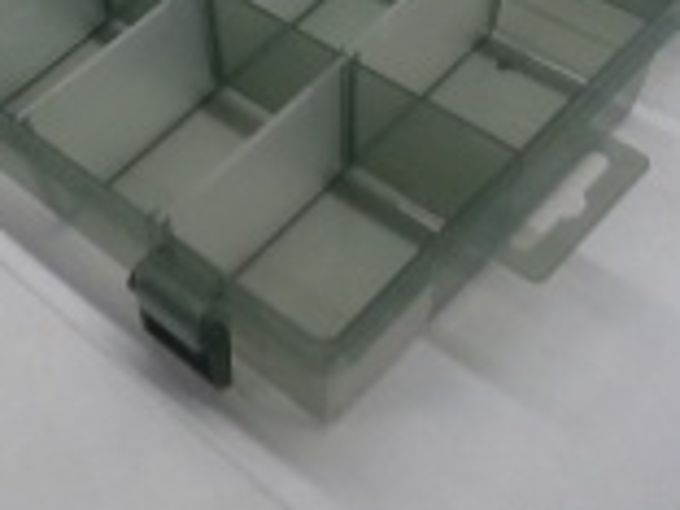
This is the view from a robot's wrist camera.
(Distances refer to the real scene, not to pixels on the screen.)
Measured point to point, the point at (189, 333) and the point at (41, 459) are 0.051 m apart.
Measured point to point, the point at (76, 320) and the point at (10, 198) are 0.047 m apart.
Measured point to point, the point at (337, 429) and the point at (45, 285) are 0.087 m apart.
